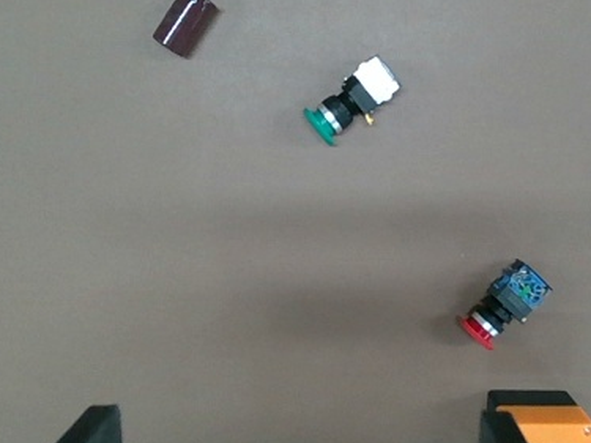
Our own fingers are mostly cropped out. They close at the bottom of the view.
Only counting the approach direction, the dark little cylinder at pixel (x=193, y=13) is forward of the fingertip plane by 34.9 cm.
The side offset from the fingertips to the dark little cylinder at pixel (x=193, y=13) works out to 10.9 cm to the left.
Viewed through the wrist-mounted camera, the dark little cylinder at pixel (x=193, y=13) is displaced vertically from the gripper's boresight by 17.2 cm up.
